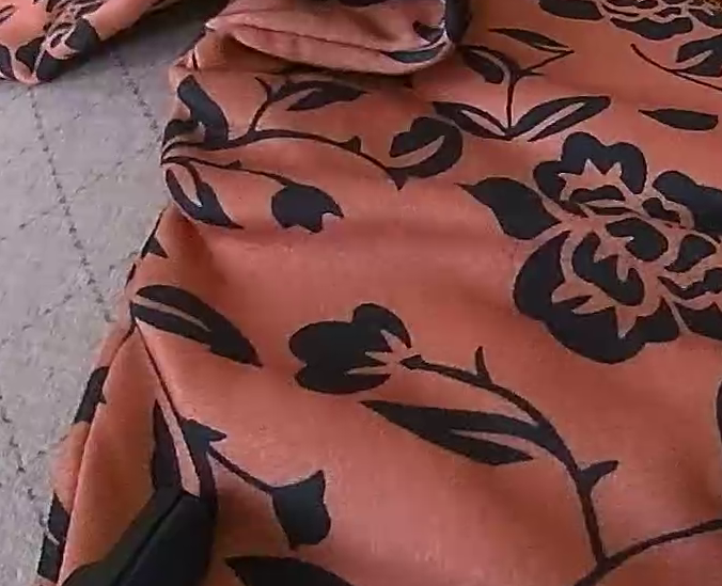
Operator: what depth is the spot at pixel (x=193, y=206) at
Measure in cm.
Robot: About 14.7 cm from the camera.
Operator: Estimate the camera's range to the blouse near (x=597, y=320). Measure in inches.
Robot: Somewhere near 4.9 in.
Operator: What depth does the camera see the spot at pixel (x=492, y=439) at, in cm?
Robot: Its depth is about 11.0 cm.
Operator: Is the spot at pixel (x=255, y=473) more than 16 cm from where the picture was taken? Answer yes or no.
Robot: No
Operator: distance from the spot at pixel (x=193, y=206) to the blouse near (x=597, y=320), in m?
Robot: They're about 0.092 m apart.
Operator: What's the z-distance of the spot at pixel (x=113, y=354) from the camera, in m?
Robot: 0.133 m.
